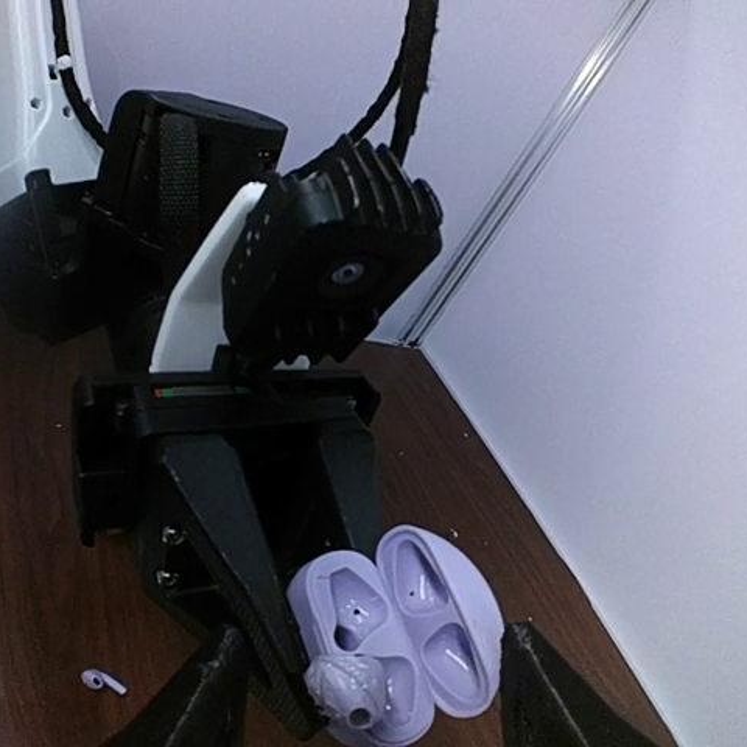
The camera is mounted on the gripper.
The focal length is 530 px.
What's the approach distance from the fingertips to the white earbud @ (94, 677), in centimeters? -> 11.1
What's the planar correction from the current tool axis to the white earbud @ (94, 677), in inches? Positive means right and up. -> -7.2, -8.4
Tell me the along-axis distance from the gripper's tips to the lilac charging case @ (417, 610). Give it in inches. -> 0.8
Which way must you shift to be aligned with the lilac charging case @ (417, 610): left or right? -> right
